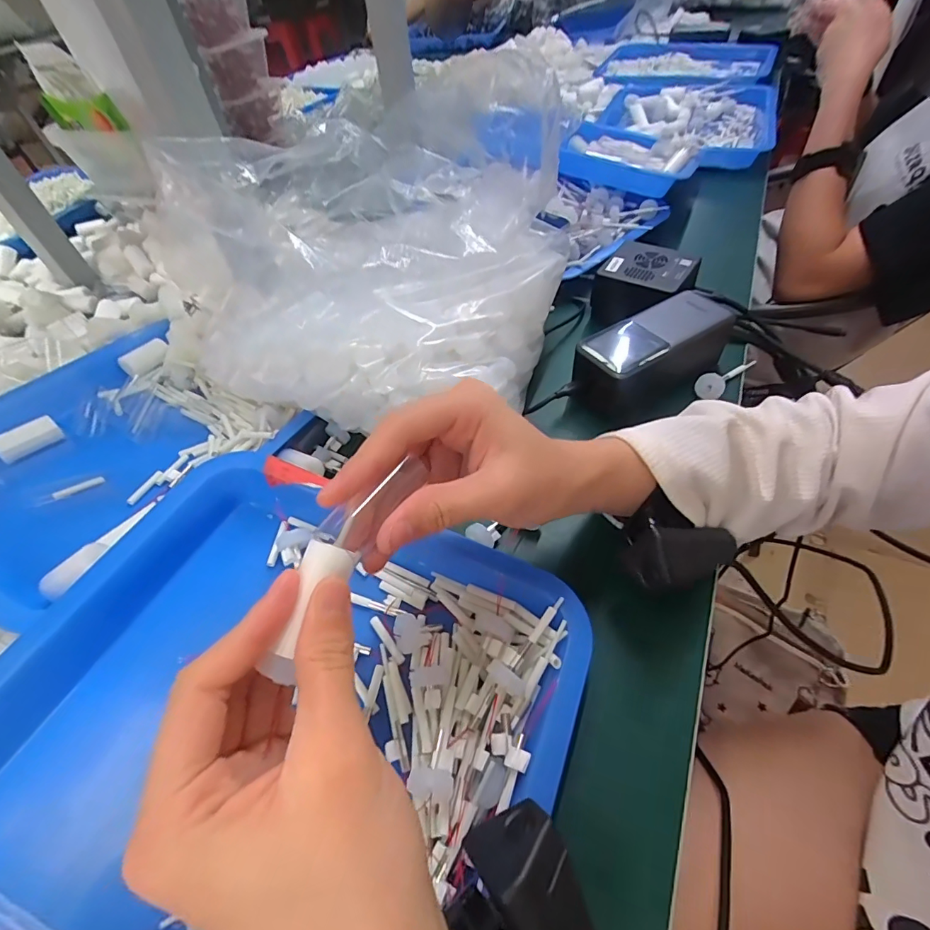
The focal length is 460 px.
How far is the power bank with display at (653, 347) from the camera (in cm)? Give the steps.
Edges: (574, 395), (737, 314)
Real span: about 15.2 cm
Span in the image = sqrt((737 - 574)^2 + (395 - 314)^2) = 182 px
Distance from the camera = focal length * real span / span in the image = 460 * 15.2 / 182 = 38.4 cm
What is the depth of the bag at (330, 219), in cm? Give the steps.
Edges: (148, 238), (565, 238)
Real span: about 33.7 cm
Span in the image = 565 - 148 = 417 px
Distance from the camera = focal length * real span / span in the image = 460 * 33.7 / 417 = 37.2 cm
